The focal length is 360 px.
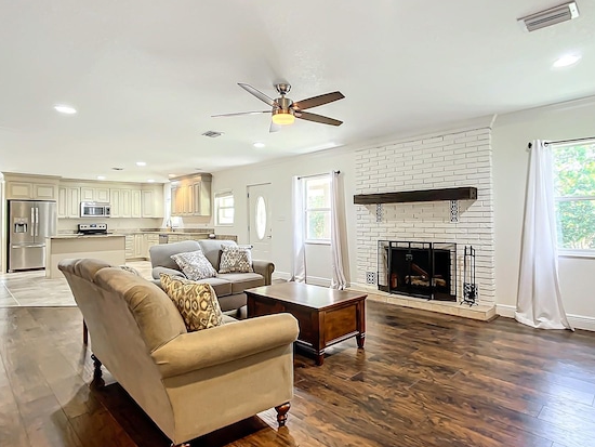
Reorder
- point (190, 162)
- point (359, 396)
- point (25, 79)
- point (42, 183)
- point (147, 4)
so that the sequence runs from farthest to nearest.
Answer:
point (42, 183) → point (190, 162) → point (25, 79) → point (359, 396) → point (147, 4)

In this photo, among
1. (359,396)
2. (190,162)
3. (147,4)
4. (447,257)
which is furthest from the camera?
(190,162)

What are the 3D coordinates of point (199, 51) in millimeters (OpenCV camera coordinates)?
(-712, -1261, 2630)

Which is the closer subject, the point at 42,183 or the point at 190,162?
the point at 190,162

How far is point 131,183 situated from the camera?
1129 centimetres

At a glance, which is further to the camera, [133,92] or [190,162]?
[190,162]

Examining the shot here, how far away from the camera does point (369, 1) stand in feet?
6.61

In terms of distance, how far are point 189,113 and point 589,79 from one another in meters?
4.06

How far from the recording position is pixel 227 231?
888 centimetres

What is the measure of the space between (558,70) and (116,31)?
138 inches

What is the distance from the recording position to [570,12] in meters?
2.08

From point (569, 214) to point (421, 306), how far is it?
209 centimetres

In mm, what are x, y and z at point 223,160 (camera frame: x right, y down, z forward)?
(-1515, -1302, 7449)

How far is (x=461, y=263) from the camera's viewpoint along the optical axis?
4.65m

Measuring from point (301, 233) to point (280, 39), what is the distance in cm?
472

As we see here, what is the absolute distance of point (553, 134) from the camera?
12.8 feet

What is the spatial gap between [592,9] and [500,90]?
1381 mm

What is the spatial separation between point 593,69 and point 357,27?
2278 mm

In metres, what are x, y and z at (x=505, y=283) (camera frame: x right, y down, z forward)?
(2.61, 0.74, 4.36)

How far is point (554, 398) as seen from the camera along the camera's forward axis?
2.38 meters

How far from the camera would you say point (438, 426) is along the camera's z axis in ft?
6.94

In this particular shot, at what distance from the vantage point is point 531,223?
13.1 ft

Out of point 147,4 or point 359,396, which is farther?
point 359,396
